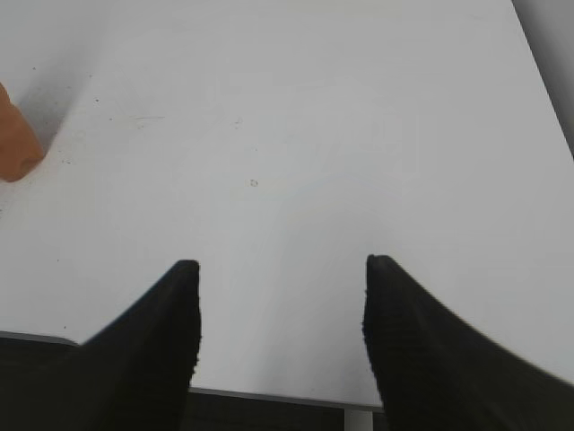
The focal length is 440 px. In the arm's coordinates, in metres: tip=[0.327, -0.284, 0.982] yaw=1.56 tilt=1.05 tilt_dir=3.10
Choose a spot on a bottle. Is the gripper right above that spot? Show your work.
Bottle: at (13, 145)
Spot straight below the gripper: (261, 423)
Offset right in the image ≈ -0.211 m
Offset up in the image ≈ 0.209 m
Image right, in the arm's axes = (cos(yaw), sin(yaw)) = (cos(1.56), sin(1.56)) = (0.011, 1.000)
Image up, in the arm's axes = (-sin(yaw), cos(yaw)) = (-1.000, 0.011)
Move = offset right × image right + offset up × image up = -0.211 × (0.011, 1.000) + 0.209 × (-1.000, 0.011) = (-0.211, -0.209) m
Target = tip + move = (0.327, -0.284) + (-0.211, -0.209) = (0.116, -0.493) m
Length of the move = √((-0.211)² + (-0.209)²) = 0.297 m
Lined up (within 0.02 m)? 0.297 ≥ 0.02, so no
